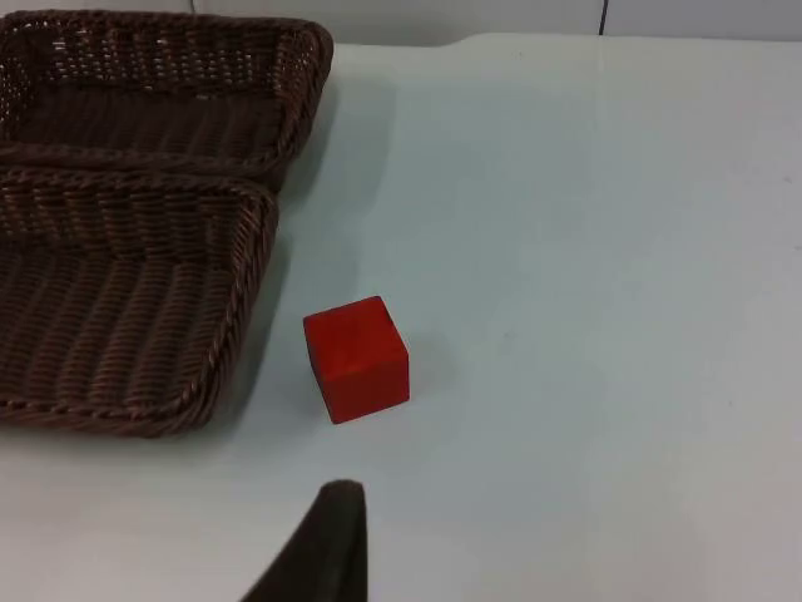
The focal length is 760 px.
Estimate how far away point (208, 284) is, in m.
0.520
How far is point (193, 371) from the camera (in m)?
0.471
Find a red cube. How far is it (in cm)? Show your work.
Location: (357, 351)
Endpoints: (341, 306), (376, 411)
Size in the image = √((376 − 341)² + (411 − 306)²) = 111 px
True size ≈ 6.6 cm
Depth = focal length × true size ÷ size in the image = 760 × 6.6 ÷ 111 = 45.2 cm
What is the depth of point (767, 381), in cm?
46.6
